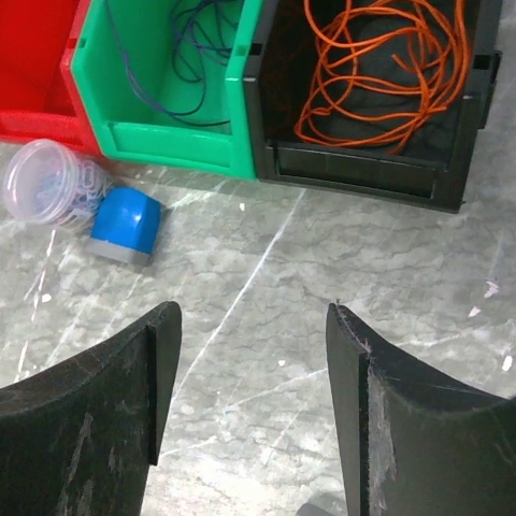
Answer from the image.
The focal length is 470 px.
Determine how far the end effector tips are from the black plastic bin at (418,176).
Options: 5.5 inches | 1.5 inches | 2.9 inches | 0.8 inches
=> 5.5 inches
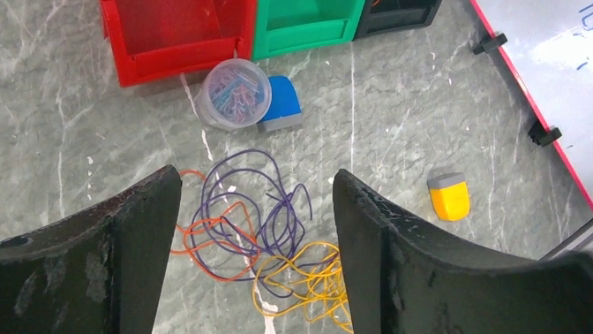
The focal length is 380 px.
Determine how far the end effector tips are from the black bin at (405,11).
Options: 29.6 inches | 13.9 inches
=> 13.9 inches
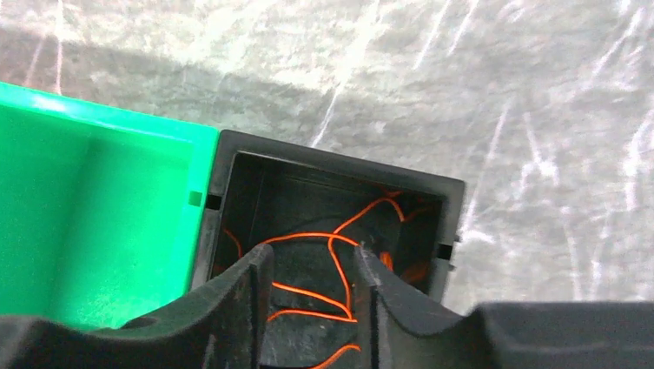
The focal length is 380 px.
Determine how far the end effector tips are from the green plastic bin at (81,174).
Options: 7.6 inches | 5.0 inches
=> 7.6 inches
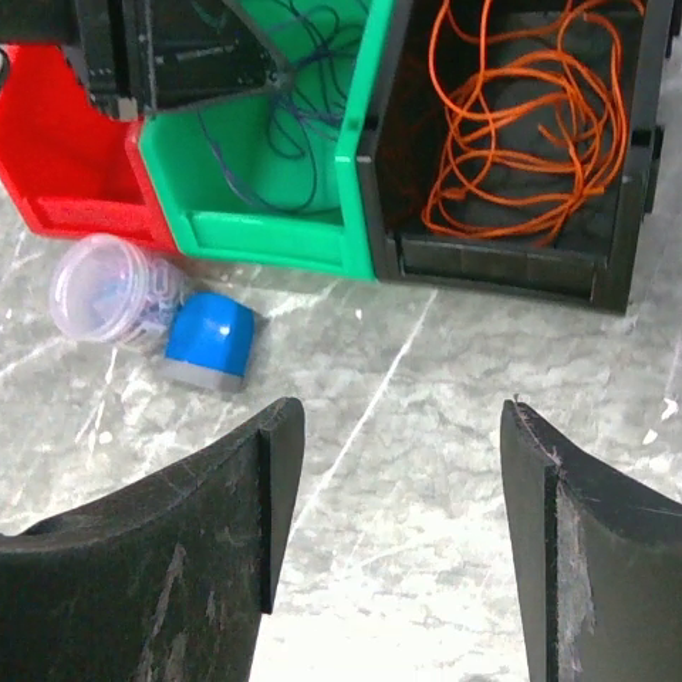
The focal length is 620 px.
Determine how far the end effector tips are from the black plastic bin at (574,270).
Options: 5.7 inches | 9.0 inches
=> 5.7 inches
